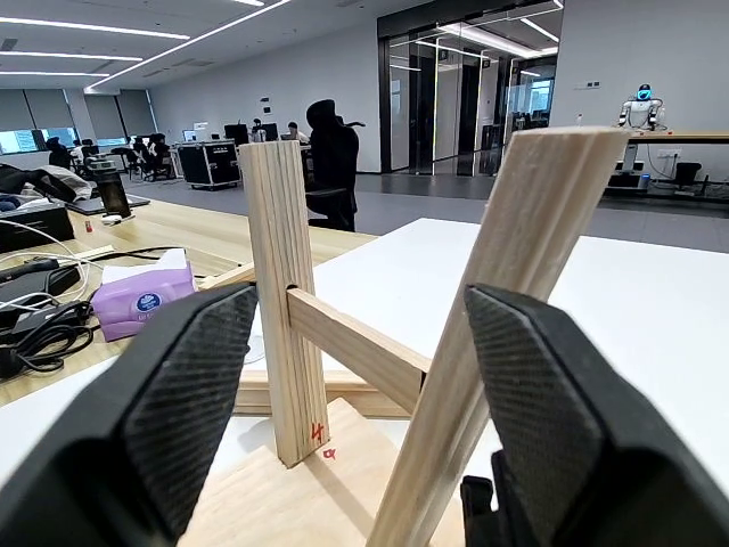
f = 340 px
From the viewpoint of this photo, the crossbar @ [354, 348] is 15 centimetres away.
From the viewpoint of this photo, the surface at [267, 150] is 17 centimetres away.
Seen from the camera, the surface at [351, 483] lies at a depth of 23 centimetres.
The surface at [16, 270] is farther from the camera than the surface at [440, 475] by 56 centimetres.
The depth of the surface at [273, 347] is 21 centimetres.
